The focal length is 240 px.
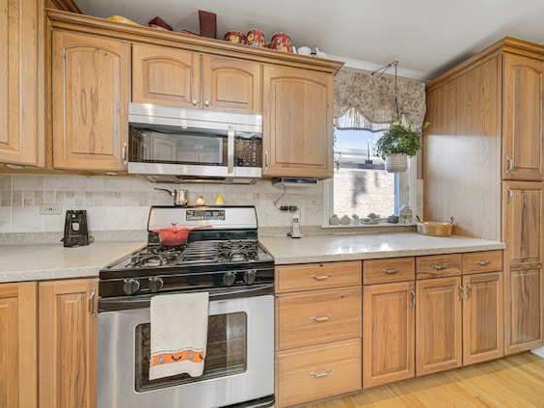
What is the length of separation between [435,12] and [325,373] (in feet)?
8.30

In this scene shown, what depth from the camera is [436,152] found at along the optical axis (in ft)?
7.80

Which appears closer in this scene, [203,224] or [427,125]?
[203,224]

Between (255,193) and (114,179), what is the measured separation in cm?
105

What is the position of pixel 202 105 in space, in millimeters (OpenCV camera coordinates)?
(-461, -655, 1632)

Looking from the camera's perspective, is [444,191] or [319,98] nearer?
[319,98]

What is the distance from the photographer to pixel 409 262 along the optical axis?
1.60 metres

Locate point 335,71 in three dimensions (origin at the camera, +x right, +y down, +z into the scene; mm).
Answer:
(495, -1026, 1868)

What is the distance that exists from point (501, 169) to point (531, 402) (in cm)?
157

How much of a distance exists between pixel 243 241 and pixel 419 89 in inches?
91.4

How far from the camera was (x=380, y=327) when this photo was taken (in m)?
1.54

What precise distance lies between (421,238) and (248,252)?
1.51 m

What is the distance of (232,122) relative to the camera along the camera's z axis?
5.41 ft

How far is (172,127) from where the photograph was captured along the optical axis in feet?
5.11

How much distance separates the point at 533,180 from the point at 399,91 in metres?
1.35

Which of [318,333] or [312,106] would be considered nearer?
[318,333]

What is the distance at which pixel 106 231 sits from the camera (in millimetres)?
1821

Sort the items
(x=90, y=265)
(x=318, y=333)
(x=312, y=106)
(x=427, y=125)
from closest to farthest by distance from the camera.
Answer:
(x=90, y=265) < (x=318, y=333) < (x=312, y=106) < (x=427, y=125)

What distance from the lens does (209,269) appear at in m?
1.28

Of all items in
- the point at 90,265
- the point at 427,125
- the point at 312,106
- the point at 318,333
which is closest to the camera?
the point at 90,265

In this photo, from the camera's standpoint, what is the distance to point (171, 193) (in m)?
1.90

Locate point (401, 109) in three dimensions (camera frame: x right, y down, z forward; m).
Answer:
(1.30, -0.94, 2.38)

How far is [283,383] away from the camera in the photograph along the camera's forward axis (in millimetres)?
1396
